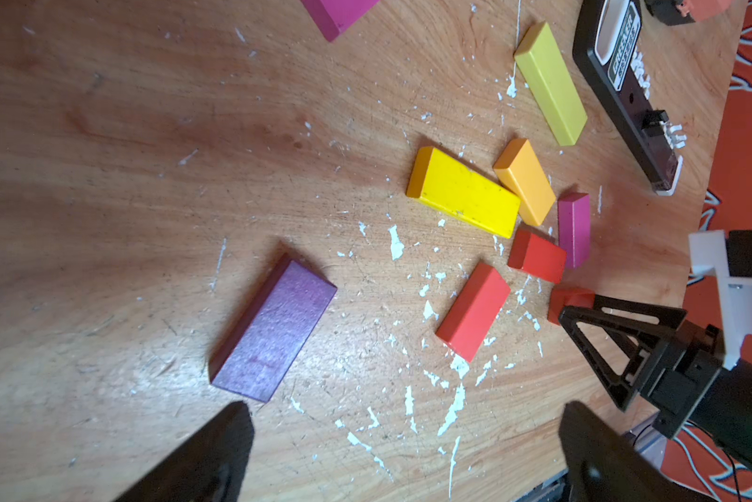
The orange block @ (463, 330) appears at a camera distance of 21.8 cm.
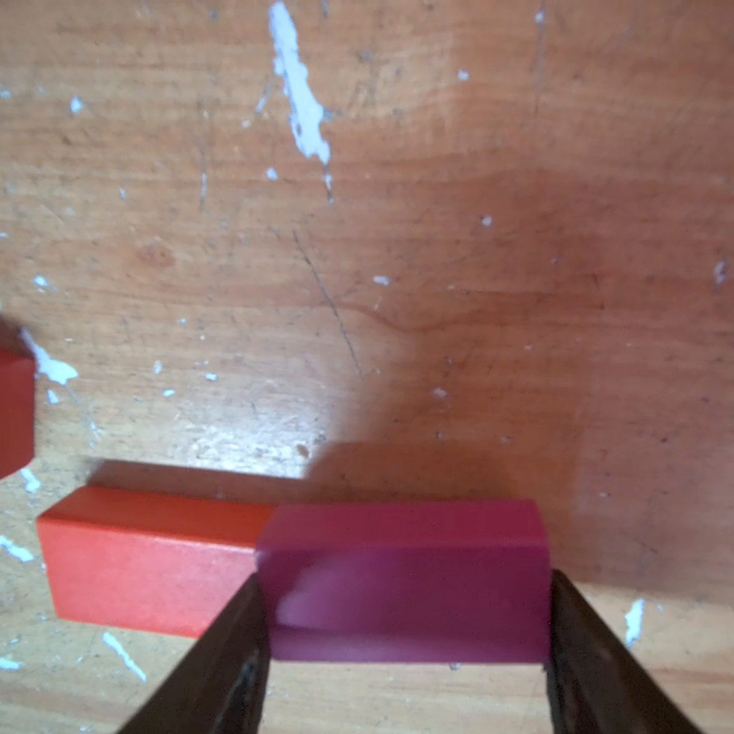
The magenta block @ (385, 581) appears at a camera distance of 8.5 cm.
